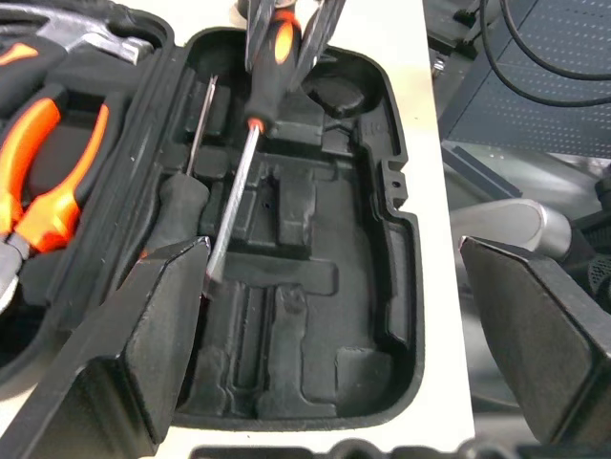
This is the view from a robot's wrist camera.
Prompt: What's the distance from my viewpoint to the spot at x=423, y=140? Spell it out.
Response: Twenty-eight centimetres.

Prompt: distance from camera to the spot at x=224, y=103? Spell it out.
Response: Twenty-four centimetres.

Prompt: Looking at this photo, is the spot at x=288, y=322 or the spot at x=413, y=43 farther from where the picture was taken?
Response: The spot at x=413, y=43.

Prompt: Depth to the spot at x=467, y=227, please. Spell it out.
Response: Forty-four centimetres.

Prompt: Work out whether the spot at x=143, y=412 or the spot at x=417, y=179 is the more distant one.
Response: The spot at x=417, y=179.

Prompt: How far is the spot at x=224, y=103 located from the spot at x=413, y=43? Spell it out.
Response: Twenty-one centimetres.

